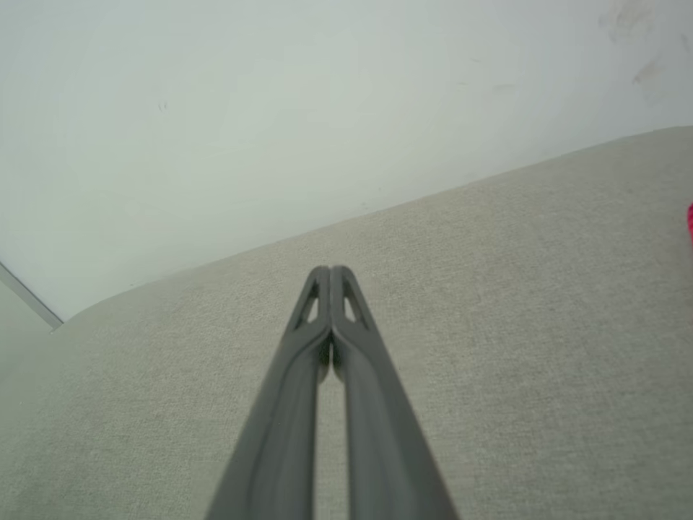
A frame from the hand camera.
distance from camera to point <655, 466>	175 millimetres.
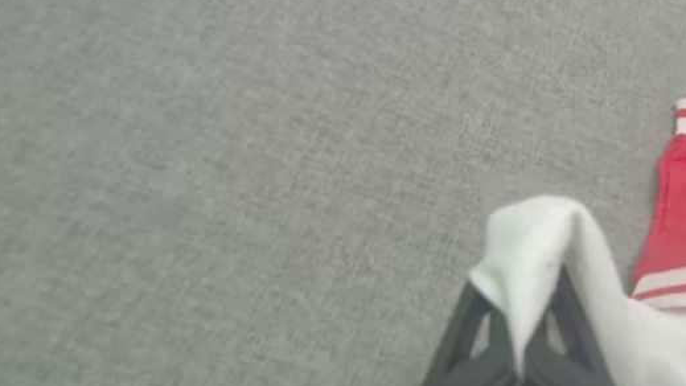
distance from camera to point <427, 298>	168 millimetres.
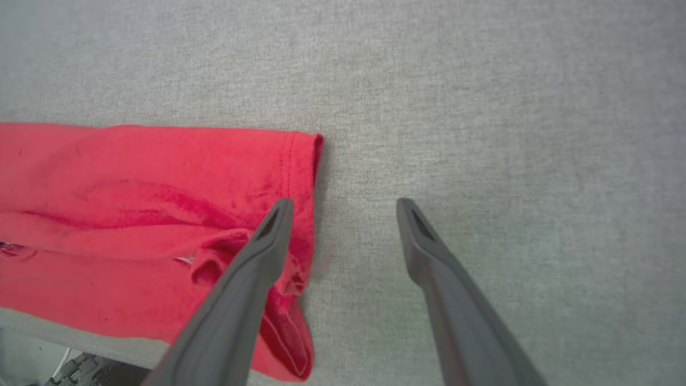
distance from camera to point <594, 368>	111 millimetres.
